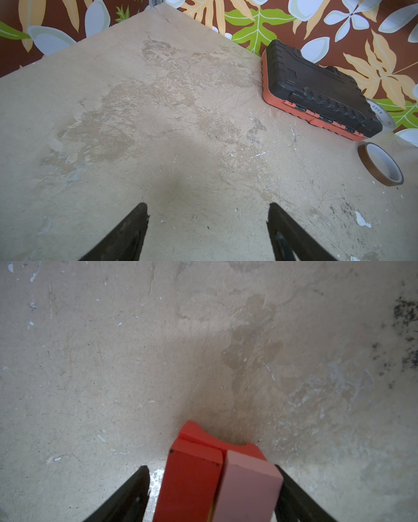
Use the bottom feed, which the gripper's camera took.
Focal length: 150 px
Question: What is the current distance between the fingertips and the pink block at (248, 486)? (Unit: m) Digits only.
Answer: 0.028

